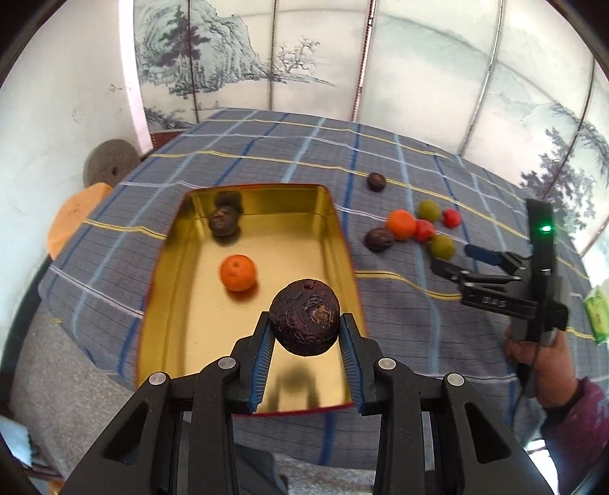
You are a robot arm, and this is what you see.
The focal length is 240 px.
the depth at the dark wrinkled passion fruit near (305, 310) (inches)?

4.2

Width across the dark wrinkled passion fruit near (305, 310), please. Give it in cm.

3.3

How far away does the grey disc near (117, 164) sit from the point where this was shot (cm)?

111.3

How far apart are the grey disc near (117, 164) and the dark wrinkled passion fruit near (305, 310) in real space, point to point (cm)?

175.2

